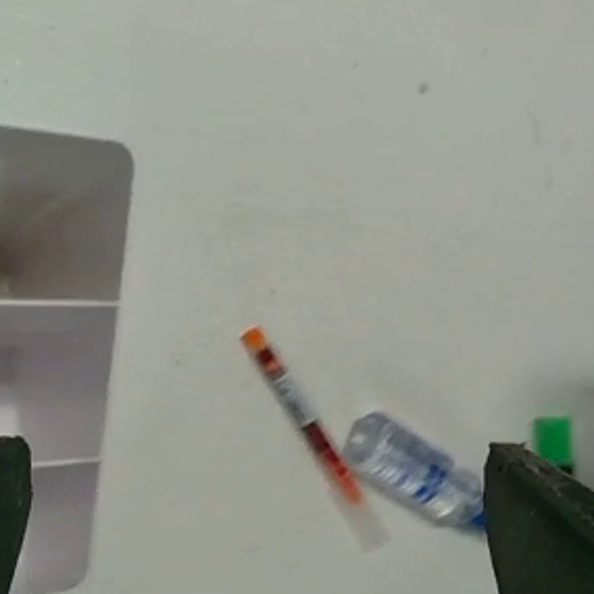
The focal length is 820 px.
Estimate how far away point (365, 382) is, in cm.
47.0
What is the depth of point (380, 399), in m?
0.47
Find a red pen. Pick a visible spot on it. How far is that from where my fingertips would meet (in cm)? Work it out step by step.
Where the fingertips would meet: pixel (252, 458), depth ≈ 14.9 cm
Red pen: pixel (290, 399), depth ≈ 43.5 cm
Forward = object depth − fingertip depth = 43.5 − 14.9 = 28.6 cm
Right of the fingertips ≈ 1.0 cm
Down from the fingertips ≈ 0.1 cm
Total distance = √(forward² + right² + down²) = √(28.6² + 1.0² + 0.1²) = 28.6 cm
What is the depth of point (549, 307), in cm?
57.2
